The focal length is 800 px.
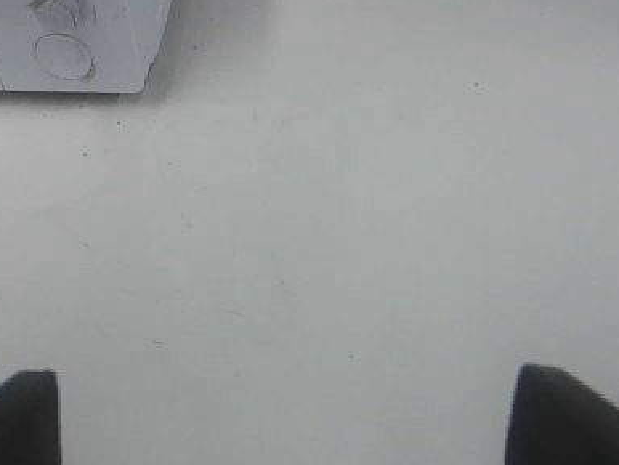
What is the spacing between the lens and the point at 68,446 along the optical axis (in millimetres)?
372

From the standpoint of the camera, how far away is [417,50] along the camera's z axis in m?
0.566

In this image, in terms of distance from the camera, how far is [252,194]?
1.561 ft

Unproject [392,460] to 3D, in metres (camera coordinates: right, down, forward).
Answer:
(0.037, 0.103, 0.365)

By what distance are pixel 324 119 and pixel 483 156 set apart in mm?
103

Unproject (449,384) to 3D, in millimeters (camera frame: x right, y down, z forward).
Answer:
(67, 73, 390)

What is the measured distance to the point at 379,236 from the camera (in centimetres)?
45.2

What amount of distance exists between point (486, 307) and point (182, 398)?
163 millimetres

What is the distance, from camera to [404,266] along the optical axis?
0.438 metres

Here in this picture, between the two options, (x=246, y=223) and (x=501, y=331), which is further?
(x=246, y=223)

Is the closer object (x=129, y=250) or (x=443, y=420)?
(x=443, y=420)

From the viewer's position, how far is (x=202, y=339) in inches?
16.09

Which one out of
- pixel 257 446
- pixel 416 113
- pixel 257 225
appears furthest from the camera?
pixel 416 113

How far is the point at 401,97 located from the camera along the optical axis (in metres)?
0.534

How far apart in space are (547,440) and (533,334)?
1.030 feet

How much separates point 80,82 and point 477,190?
25.9 cm

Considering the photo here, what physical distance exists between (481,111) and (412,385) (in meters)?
0.213

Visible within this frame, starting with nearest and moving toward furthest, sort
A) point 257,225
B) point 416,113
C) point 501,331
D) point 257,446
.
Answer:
point 257,446, point 501,331, point 257,225, point 416,113

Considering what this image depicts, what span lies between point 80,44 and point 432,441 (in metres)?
0.312

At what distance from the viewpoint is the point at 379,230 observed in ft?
1.495

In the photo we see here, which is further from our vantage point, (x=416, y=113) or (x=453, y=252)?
(x=416, y=113)

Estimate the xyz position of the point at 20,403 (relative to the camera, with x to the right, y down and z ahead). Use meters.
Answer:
(-0.037, 0.022, 0.101)

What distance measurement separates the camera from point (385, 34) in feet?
1.901
